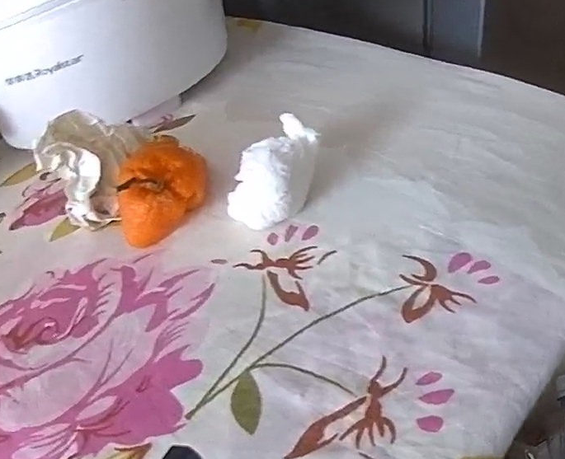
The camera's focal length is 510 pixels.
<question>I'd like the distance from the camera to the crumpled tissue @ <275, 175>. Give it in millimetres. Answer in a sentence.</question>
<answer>The crumpled tissue @ <275, 175> has a depth from the camera of 243mm.</answer>
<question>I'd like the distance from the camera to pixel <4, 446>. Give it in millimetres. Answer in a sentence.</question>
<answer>Pixel <4, 446> has a depth from the camera of 196mm.</answer>
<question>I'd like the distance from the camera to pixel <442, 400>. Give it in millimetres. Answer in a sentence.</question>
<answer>Pixel <442, 400> has a depth from the camera of 173mm.</answer>
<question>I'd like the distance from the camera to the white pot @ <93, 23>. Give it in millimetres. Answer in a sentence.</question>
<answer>The white pot @ <93, 23> has a depth from the camera of 302mm.</answer>
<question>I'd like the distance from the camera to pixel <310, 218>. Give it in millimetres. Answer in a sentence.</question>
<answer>Pixel <310, 218> has a depth from the camera of 261mm.</answer>
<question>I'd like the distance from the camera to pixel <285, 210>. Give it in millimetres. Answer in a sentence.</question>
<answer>Pixel <285, 210> has a depth from the camera of 253mm.</answer>
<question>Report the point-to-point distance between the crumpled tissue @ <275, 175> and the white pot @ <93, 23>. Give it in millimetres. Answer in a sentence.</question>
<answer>Taking depth into account, the crumpled tissue @ <275, 175> and the white pot @ <93, 23> are 178mm apart.</answer>
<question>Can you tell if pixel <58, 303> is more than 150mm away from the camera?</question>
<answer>yes</answer>
